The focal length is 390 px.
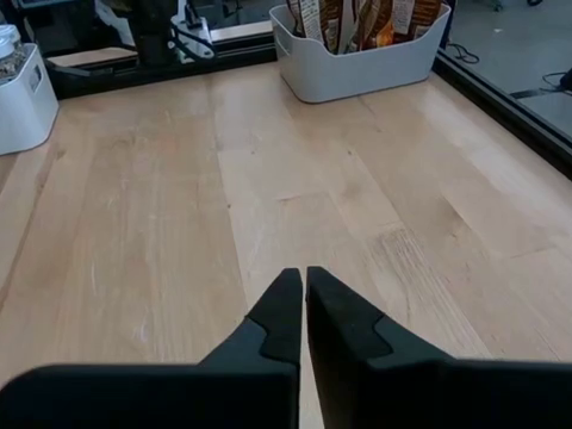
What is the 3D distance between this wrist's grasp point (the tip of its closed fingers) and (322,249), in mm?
203

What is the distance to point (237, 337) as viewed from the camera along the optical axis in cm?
6.6

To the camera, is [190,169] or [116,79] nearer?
[190,169]

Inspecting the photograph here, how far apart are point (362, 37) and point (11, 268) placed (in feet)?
1.473

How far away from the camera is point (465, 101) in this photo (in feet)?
1.510

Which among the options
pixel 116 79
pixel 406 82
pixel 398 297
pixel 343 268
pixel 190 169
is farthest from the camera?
pixel 116 79

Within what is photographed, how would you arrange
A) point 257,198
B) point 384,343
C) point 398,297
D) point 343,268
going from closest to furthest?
point 384,343, point 398,297, point 343,268, point 257,198

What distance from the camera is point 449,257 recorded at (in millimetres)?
298

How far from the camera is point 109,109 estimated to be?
510mm

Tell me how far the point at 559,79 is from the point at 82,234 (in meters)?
2.659

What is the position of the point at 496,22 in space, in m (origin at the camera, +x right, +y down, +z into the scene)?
(1.550, -1.424, 2.925)

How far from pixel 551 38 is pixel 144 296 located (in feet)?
10.588

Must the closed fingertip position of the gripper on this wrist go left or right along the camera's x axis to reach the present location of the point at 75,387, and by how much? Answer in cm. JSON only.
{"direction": "left", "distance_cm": 2.4}

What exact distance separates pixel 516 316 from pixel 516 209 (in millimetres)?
109

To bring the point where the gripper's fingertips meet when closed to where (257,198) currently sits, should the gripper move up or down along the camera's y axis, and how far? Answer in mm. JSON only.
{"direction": "up", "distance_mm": 34}

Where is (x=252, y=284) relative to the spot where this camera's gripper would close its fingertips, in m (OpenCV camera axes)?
(-0.030, 0.034, 0.180)

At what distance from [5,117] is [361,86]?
41.3 cm

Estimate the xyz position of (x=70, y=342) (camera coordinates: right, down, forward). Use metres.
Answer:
(-0.151, 0.090, 0.261)

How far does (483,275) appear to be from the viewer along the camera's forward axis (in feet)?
0.935

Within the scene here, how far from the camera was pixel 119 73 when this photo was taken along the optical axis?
54.3 centimetres

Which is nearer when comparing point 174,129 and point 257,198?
point 257,198

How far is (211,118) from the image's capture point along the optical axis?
0.474 metres

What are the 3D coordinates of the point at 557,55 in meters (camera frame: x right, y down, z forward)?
(1.661, -0.978, 2.449)

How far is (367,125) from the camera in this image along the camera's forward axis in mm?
439

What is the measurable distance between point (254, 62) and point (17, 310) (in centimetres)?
45.3

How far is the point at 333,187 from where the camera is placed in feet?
1.195
